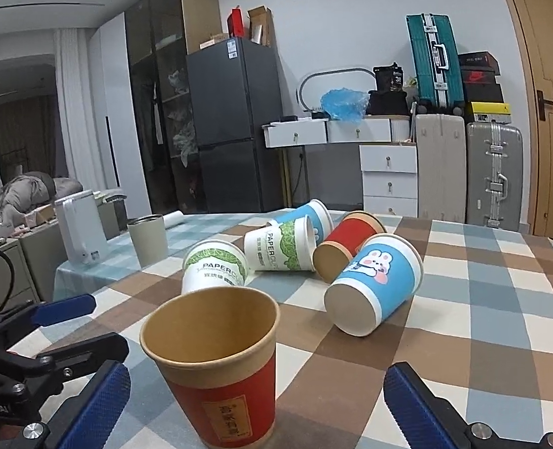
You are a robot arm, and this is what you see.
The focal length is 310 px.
Measured from the camera, the farther of the surface at (355, 166) and the surface at (500, 155) is the surface at (355, 166).
The range from the camera to the green-leaf cup seen at (215, 269) is 29.1 cm.
From the camera's viewpoint, the closer of the blue rabbit cup seen at (375, 284) and the upright red cup seen at (222, 375) is the upright red cup.
In this image, the depth of the surface at (472, 242) is roughly 45.7 cm.
The z-distance from the camera to the surface at (158, 448) is 15.0 cm.
Of the surface at (329, 193) and the surface at (167, 416), the more distant from the viewpoint is the surface at (329, 193).
